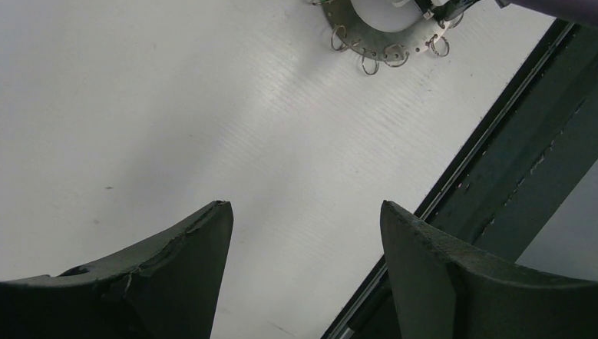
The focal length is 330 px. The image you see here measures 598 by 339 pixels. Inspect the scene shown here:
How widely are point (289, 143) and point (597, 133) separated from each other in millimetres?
363

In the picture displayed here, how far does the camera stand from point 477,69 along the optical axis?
34.0cm

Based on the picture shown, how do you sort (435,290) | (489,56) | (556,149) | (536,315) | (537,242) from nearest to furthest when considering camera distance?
1. (536,315)
2. (435,290)
3. (489,56)
4. (556,149)
5. (537,242)

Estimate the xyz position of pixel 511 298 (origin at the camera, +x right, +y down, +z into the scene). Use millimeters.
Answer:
(34, 21, 52)

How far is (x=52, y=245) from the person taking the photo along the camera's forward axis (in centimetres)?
32.3

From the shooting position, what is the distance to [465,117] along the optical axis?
35.0 centimetres

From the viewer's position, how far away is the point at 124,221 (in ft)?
1.073

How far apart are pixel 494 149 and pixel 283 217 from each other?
0.247 meters

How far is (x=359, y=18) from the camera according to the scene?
0.312m

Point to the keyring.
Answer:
(364,68)

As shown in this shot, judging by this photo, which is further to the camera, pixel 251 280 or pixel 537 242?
pixel 537 242

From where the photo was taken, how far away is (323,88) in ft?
1.063

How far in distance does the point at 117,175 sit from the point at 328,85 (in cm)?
21.9

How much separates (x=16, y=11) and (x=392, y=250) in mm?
348

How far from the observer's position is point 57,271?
1.080 ft

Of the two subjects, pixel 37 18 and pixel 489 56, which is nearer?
pixel 37 18

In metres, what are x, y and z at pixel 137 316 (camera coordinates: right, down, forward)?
(-0.034, 0.030, 0.070)

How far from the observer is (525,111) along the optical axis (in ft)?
1.184
